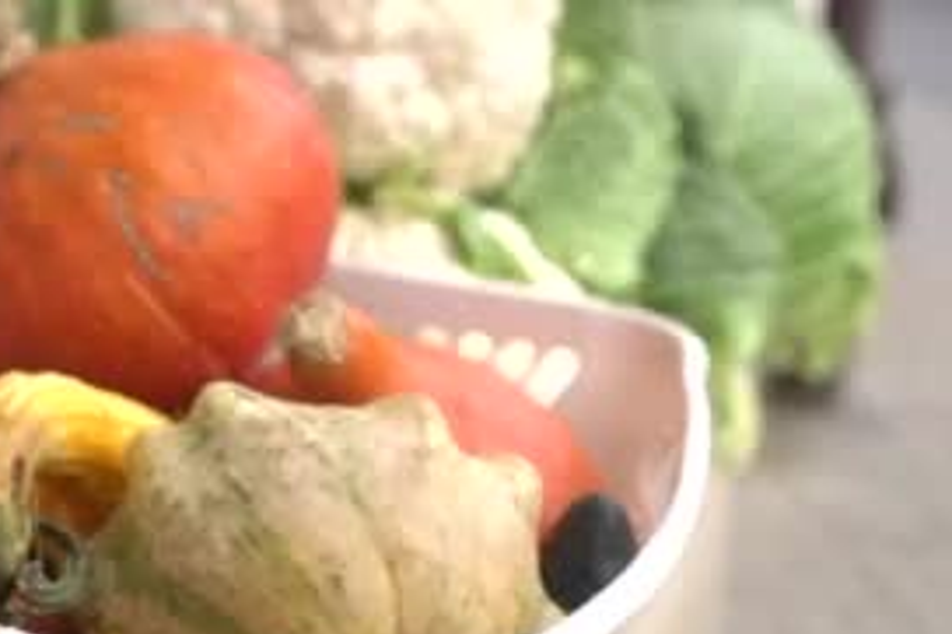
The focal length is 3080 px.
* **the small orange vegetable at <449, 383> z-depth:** 0.852m
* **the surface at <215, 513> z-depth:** 0.745m
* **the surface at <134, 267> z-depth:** 0.844m
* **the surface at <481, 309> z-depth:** 0.941m
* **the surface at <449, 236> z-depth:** 1.104m
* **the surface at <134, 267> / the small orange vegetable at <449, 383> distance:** 0.093m
